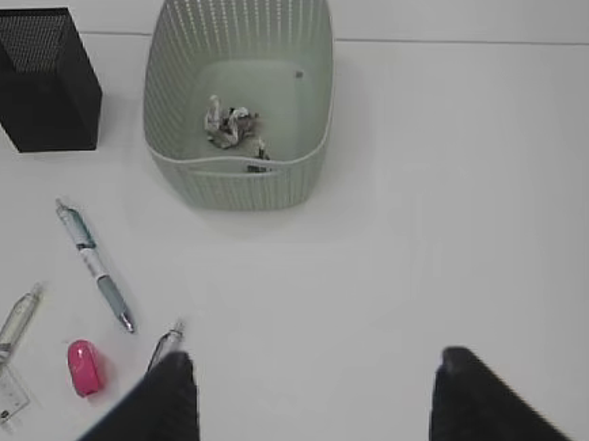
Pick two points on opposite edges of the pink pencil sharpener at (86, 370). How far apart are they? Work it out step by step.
Actual size ≈ 4.0 cm
Endpoints: (86, 341), (86, 395)
Apparent size = 395 - 341 = 54 px
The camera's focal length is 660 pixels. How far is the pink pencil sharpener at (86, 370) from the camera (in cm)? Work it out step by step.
Depth = focal length × actual size / apparent size = 660 × 4.0 / 54 = 48.9 cm
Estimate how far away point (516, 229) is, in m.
0.589
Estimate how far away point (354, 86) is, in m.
0.671
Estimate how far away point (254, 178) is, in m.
0.529
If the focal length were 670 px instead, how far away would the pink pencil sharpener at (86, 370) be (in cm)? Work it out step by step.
Depth = focal length × actual size / apparent size = 670 × 4.0 / 54 = 49.6 cm
